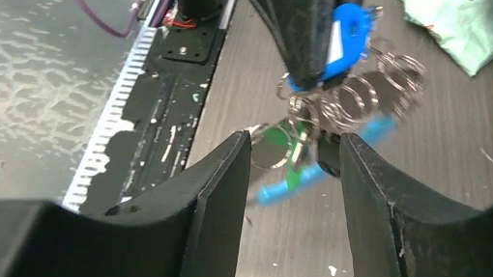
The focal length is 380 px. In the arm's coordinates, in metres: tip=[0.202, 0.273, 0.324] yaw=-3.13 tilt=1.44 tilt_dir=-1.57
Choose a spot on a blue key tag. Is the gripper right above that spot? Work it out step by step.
Blue key tag: at (351, 27)
Spot straight below the gripper: (282, 265)
Gap right in the picture: about 0.017 m
Gap up in the picture: about 0.020 m
Picture right, in the arm's axes = (cos(yaw), sin(yaw)) = (cos(-3.13), sin(-3.13)) = (-1.000, -0.012)
Picture up, in the arm's axes = (-sin(yaw), cos(yaw)) = (0.012, -1.000)
Move = gap right * picture right + gap up * picture up = 0.017 * (-1.000, -0.012) + 0.020 * (0.012, -1.000) = (-0.017, -0.020) m
New position = tip + move = (0.202, 0.273) + (-0.017, -0.020) = (0.185, 0.253) m
Length of the move = sqrt((-0.017)^2 + (-0.020)^2) = 0.026 m
Lined up (within 0.02 m)? 0.026 >= 0.02, so no
